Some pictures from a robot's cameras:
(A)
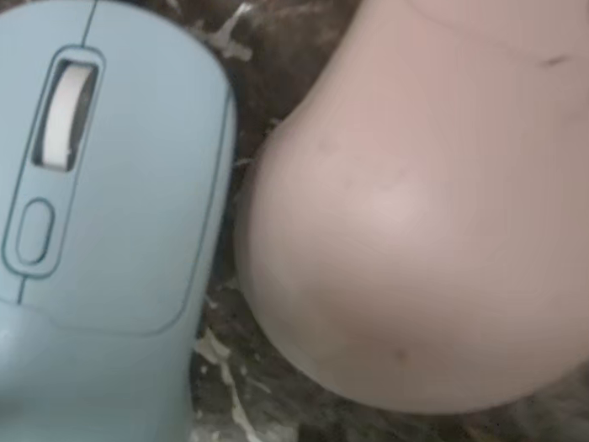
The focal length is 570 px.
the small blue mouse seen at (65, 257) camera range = 8.8 cm
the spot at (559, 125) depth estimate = 8.7 cm
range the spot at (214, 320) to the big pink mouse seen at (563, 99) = 7.4 cm
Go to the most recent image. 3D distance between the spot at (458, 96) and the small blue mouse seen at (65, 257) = 6.2 cm
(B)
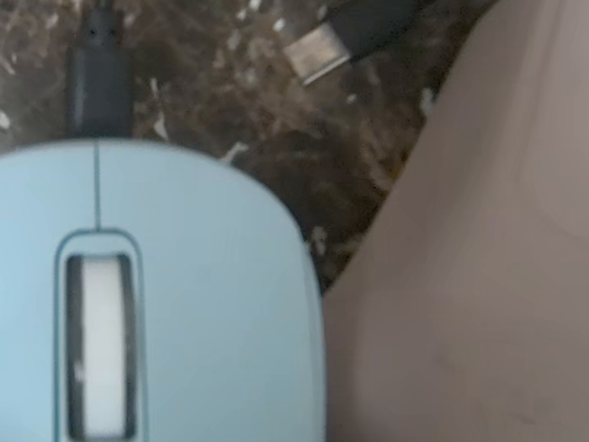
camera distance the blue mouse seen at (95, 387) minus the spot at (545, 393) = -2.9 cm
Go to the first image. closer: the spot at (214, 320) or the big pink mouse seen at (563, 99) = The big pink mouse seen at (563, 99)
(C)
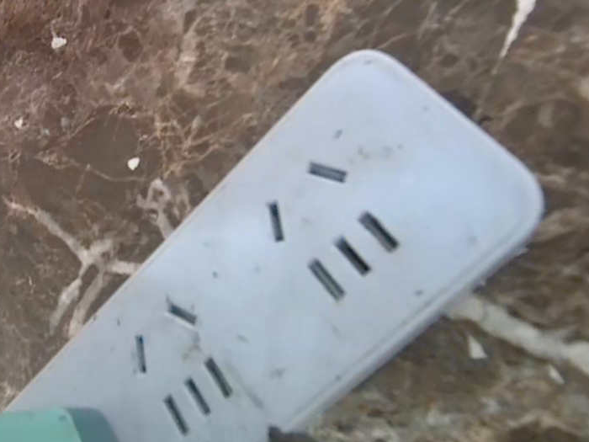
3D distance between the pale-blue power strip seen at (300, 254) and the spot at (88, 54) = 10.6 cm
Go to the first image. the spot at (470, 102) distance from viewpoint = 8.8 cm
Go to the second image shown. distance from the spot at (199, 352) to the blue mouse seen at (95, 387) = 1.2 cm
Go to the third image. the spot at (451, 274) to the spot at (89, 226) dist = 10.5 cm
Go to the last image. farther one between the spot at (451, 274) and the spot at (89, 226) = The spot at (89, 226)
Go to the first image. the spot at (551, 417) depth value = 13.6 cm
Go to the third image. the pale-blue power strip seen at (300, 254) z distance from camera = 12.1 cm
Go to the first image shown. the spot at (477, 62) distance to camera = 8.7 cm
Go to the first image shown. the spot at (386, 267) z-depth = 9.7 cm
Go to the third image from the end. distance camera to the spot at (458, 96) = 8.7 cm
